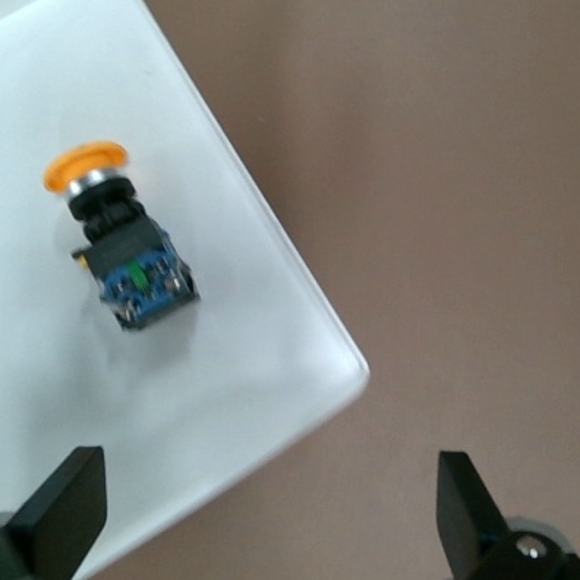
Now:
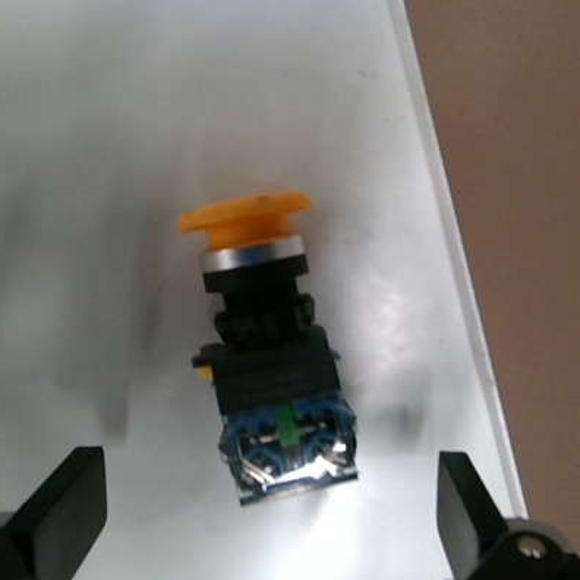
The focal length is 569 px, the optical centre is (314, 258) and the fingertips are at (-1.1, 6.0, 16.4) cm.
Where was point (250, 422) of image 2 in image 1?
[114, 278]
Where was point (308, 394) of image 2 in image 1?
[144, 251]
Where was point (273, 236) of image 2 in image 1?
[98, 168]
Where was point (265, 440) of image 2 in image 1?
[127, 286]
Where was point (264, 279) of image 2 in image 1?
[98, 192]
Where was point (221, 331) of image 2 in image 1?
[87, 235]
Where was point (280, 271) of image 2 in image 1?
[106, 185]
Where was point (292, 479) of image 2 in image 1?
[151, 307]
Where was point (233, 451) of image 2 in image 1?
[110, 300]
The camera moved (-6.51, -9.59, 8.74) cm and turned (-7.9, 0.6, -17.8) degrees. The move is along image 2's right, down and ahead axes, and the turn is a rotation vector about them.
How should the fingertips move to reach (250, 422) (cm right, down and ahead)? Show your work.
Same point in image 1: (114, 278)
Lens distortion: small
Without the rotation = (114, 278) rotated by (7.9, -0.6, 17.8) degrees = (121, 136)
Shift in y = 136 − 422 = -286 px
Pixels from centre = 136 − 258 = -122 px
Depth = (focal length × move down − pixels from centre × move ahead) / shift = (569 × (-9.59) − (-122) × 8.74) / (-286) = (-5456.71 − (-1066.28)) / (-286) = -4390.43 / (-286) = 15.4 cm
Right of the camera = (x − centre x) × depth / focal length = (250 − 314) × 15.4 / 569 = -1.7 cm
Down from the camera = (y − centre y) × depth / focal length = (422 − 258) × 15.4 / 569 = 4.4 cm
Offset = (right, down, depth) − fingertips = (-1.7, 4.4, 15.4) − (-1.1, 6.0, 16.4) = (-0.6, -1.6, -1.0) cm
Between the fingers? maybe
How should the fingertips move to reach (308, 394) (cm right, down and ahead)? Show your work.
Same point in image 1: (144, 251)
Lens distortion: small
Without the rotation = (144, 251) rotated by (7.9, -0.6, 17.8) degrees = (157, 119)
Shift in y = 119 − 394 = -275 px
Pixels from centre = 119 − 258 = -139 px
Depth = (focal length × move down − pixels from centre × move ahead) / shift = (569 × (-9.59) − (-139) × 8.74) / (-275) = (-5456.71 − (-1214.86)) / (-275) = -4241.85 / (-275) = 15.4 cm
Right of the camera = (x − centre x) × depth / focal length = (308 − 314) × 15.4 / 569 = -0.2 cm
Down from the camera = (y − centre y) × depth / focal length = (394 − 258) × 15.4 / 569 = 3.7 cm
Offset = (right, down, depth) − fingertips = (-0.2, 3.7, 15.4) − (-1.1, 6.0, 16.4) = (0.9, -2.3, -1.0) cm
Between the fingers? no
